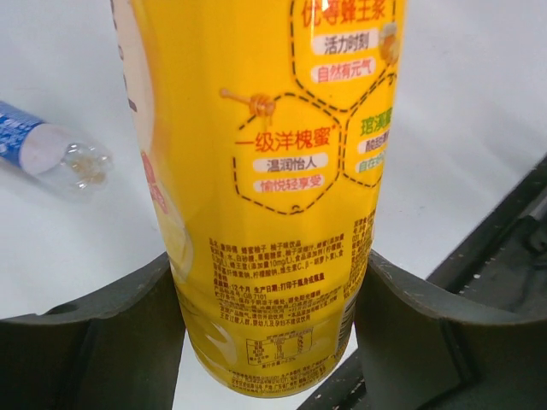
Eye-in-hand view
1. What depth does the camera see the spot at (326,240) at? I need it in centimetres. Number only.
8.0
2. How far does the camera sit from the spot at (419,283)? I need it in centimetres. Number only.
9.5
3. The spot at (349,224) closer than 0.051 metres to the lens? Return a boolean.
false
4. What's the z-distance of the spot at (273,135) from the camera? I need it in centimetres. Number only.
6.3
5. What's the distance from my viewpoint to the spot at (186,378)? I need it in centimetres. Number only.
32.8
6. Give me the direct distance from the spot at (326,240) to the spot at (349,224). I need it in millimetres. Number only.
7
